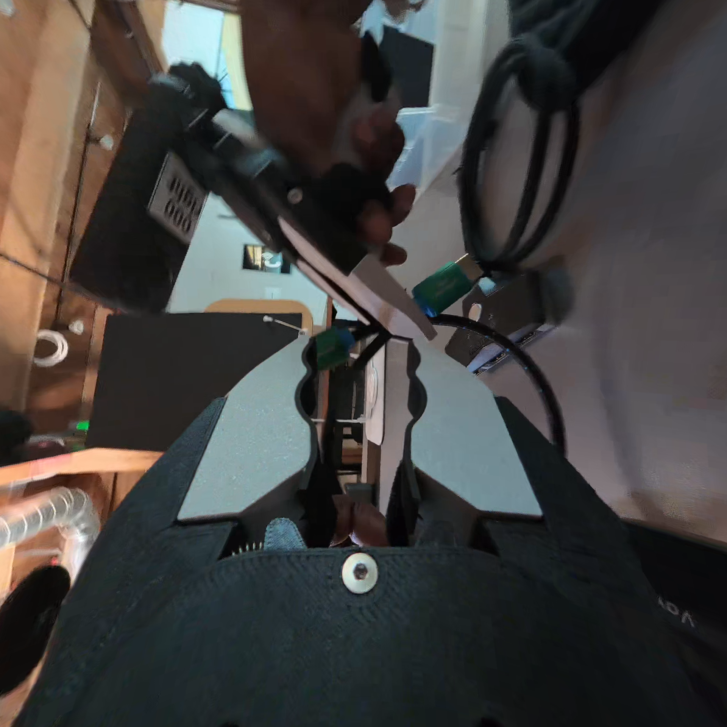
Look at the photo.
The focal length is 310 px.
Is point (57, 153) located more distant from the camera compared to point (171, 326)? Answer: yep
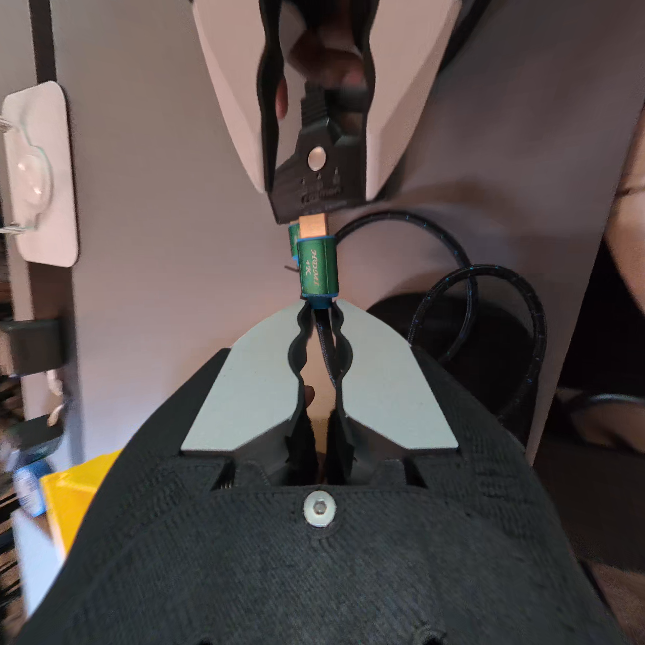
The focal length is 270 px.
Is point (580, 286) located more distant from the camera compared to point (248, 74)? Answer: yep
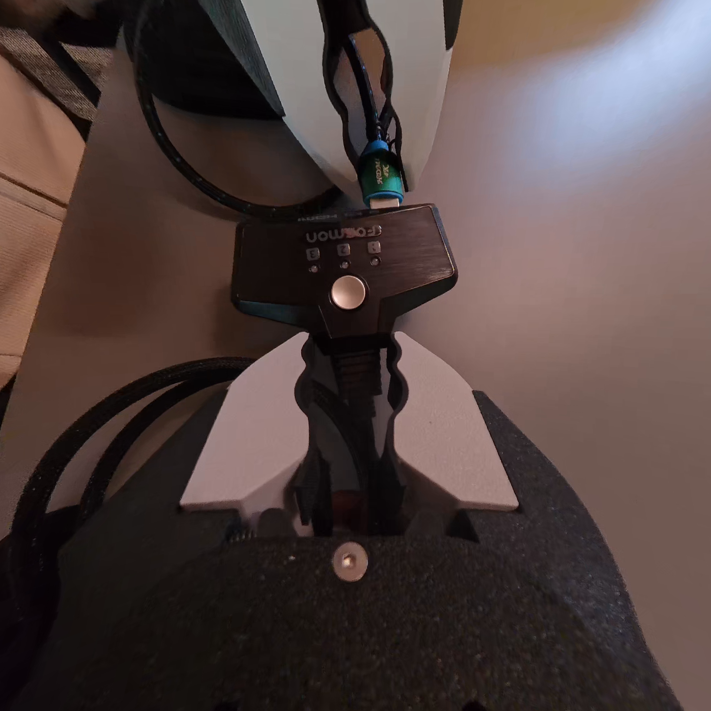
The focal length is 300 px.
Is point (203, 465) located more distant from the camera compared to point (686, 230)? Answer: nope
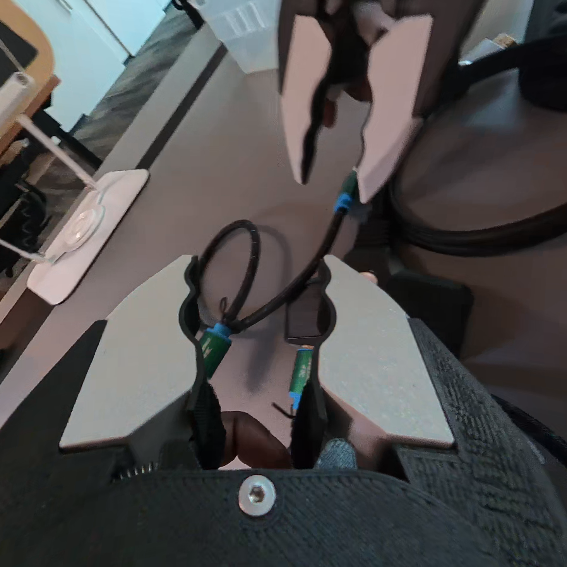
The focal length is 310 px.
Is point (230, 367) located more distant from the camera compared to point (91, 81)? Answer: nope
